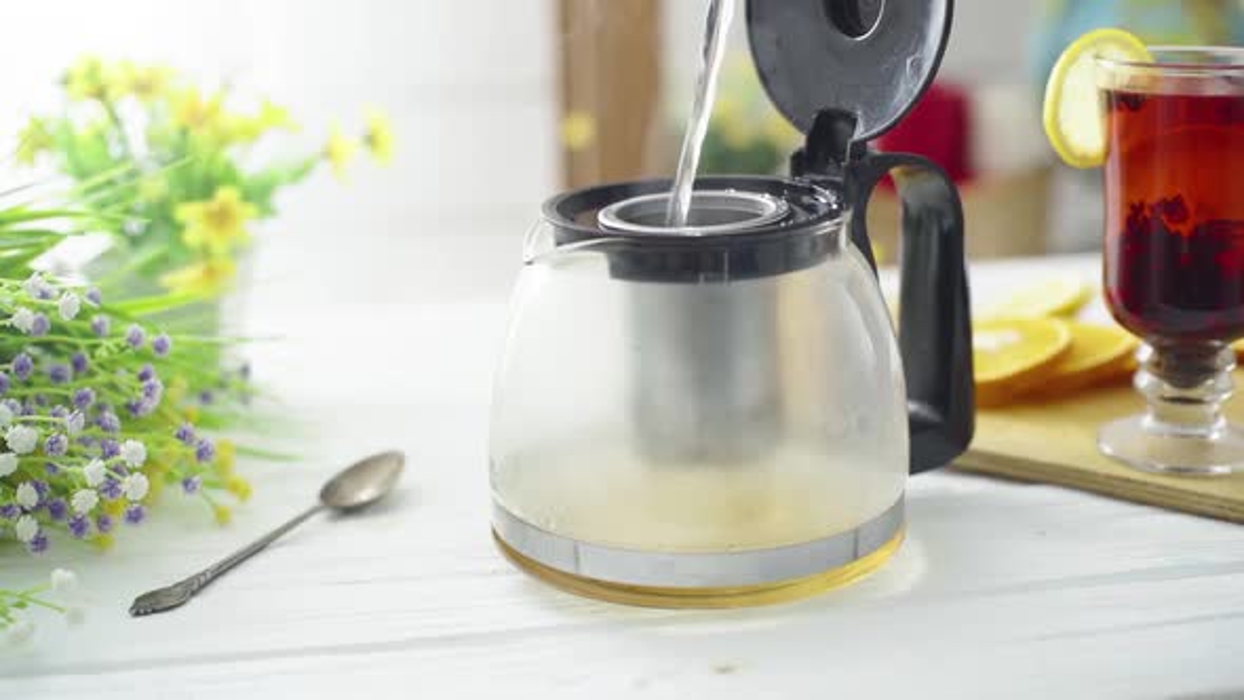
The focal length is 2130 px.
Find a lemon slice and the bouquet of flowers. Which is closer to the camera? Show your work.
Lemon slice: pixel (1082, 95), depth: about 81.7 cm
Bouquet of flowers: pixel (178, 167), depth: about 91.3 cm
Depths: 81.7 < 91.3
Closer: lemon slice
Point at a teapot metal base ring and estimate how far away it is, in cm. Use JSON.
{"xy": [701, 566], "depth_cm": 68.8}
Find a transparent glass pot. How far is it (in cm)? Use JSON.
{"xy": [726, 389], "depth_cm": 68.1}
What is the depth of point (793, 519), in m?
0.693
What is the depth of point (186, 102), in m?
0.916
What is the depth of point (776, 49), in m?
0.766
